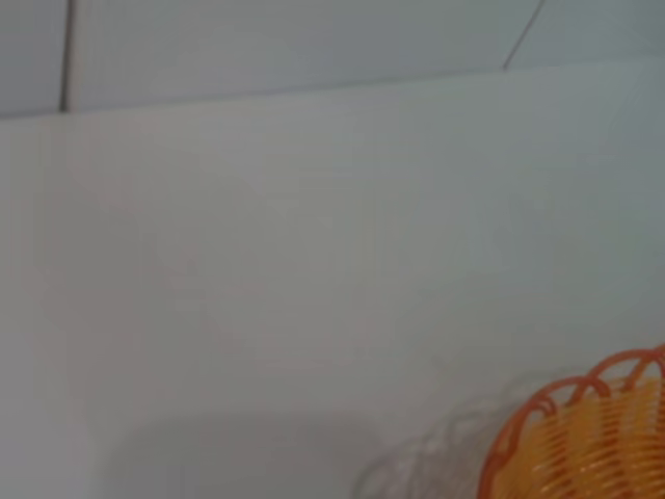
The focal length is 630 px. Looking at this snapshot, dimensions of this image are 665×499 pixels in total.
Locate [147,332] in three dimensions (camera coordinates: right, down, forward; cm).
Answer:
(-7.7, 3.4, 27.2)

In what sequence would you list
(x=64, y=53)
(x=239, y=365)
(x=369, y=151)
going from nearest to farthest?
(x=239, y=365)
(x=64, y=53)
(x=369, y=151)

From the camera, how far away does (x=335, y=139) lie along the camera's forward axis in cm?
42.0

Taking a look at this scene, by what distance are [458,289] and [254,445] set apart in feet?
0.511

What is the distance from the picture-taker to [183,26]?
1.166 feet

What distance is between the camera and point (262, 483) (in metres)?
0.241

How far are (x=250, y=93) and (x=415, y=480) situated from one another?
0.893ft

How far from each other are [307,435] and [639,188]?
37.4cm

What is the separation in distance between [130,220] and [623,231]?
337 millimetres

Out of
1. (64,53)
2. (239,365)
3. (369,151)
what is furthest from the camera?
(369,151)

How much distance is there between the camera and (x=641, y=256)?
17.16 inches

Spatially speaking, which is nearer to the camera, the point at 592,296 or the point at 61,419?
the point at 61,419

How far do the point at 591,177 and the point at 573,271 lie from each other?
129 millimetres

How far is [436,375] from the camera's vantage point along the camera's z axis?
1.000 feet

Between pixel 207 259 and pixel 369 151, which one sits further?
pixel 369 151

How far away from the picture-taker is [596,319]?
0.373 meters

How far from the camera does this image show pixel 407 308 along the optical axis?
33.1cm

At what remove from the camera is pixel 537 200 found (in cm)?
44.6

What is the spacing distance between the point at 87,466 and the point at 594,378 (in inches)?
9.64

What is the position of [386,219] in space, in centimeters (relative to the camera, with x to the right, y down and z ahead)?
(3.6, -2.0, 37.8)

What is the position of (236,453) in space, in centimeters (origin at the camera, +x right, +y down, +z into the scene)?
(-3.4, 7.8, 24.6)

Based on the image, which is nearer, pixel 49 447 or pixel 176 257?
pixel 49 447

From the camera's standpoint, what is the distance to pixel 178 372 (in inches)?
10.36
